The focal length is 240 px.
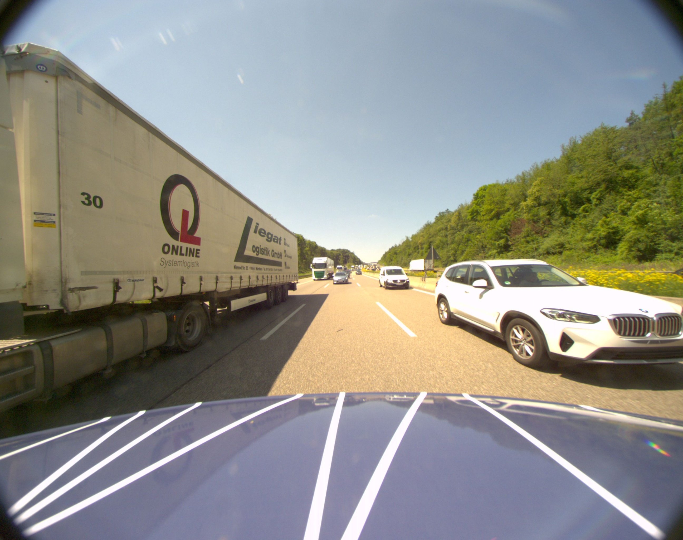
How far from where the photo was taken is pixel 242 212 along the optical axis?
7.49 metres

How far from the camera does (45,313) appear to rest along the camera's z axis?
2.61 metres

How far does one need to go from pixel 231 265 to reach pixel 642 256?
41104 millimetres

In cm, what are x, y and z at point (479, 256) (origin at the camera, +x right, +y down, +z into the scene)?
(3368, -394, 5911)

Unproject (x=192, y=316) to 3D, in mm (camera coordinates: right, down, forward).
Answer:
(-3084, 903, 4927)

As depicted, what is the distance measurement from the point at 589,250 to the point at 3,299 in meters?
49.1

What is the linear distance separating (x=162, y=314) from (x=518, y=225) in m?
60.8

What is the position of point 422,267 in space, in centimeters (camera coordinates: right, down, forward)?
(2224, -139, 6751)

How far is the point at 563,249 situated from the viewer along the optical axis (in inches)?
1520

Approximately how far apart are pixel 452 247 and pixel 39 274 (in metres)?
81.9

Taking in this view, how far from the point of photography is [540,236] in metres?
45.4

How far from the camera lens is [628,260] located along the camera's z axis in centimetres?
2678

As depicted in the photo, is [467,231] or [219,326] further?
[467,231]

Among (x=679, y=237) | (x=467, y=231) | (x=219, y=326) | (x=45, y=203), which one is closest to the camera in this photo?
(x=45, y=203)

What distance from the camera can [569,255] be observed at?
33.6 meters

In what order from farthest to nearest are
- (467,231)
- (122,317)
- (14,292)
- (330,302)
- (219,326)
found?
(467,231) > (330,302) > (219,326) > (122,317) > (14,292)

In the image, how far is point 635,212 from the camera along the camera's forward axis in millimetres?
26634

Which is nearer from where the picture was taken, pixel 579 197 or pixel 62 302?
pixel 62 302

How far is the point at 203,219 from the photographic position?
210 inches

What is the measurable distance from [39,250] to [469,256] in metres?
69.7

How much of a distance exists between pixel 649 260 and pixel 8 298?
140 feet

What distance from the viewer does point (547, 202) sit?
5034 cm

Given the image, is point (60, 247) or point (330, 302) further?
point (330, 302)
